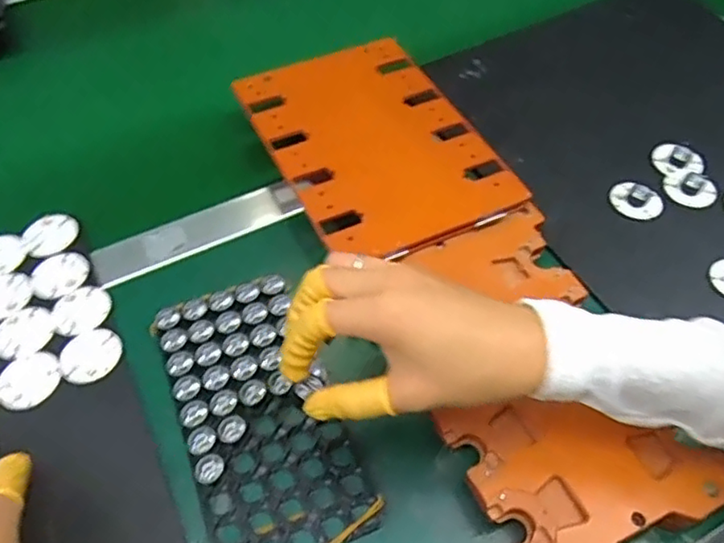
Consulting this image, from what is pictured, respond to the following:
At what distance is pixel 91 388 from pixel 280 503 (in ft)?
0.51

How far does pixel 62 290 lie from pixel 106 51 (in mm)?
315

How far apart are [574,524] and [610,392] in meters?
0.10

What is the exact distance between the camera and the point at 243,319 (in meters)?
0.45

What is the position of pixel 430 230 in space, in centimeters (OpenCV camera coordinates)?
(5.1, -3.1, 46.7)

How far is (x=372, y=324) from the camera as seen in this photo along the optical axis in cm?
30.6

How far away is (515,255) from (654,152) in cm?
19.1

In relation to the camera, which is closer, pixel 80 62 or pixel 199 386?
pixel 199 386

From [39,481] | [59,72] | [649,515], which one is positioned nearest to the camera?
[649,515]

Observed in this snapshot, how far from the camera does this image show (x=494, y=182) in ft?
1.60

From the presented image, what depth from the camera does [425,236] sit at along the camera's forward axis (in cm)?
46.5

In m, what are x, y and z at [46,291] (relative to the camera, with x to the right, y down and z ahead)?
(-0.235, 0.015, 0.465)

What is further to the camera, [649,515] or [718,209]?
[718,209]

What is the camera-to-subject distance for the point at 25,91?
618mm

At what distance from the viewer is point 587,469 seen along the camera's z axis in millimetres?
375

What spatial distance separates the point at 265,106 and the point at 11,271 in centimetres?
24.1

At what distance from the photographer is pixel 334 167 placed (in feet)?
1.63

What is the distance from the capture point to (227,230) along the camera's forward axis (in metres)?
0.51

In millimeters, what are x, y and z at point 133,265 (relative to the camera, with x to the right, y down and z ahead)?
(-178, -5, 489)

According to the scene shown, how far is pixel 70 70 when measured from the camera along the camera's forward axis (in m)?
0.64

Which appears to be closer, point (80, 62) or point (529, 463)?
point (529, 463)

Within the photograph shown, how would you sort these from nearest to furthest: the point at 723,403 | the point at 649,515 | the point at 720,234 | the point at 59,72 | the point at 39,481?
the point at 723,403
the point at 649,515
the point at 39,481
the point at 720,234
the point at 59,72

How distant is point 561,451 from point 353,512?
132mm
